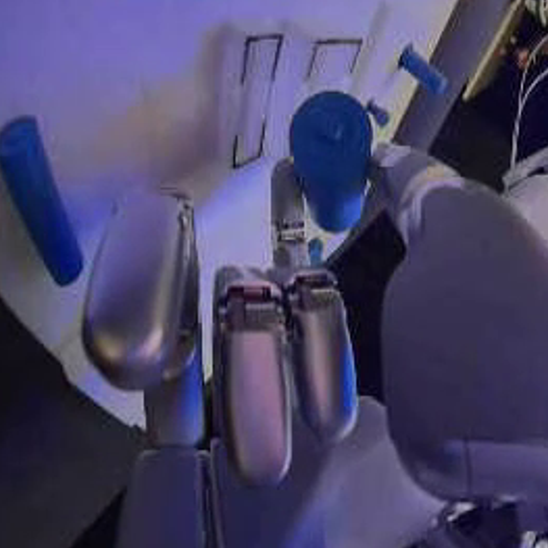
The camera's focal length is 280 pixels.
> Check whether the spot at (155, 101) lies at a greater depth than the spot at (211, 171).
Nope.
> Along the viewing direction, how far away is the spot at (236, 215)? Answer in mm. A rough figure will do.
186mm.
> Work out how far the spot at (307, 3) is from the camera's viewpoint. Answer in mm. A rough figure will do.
108mm.
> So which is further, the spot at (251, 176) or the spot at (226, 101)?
The spot at (251, 176).
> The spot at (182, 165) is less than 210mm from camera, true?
Yep.
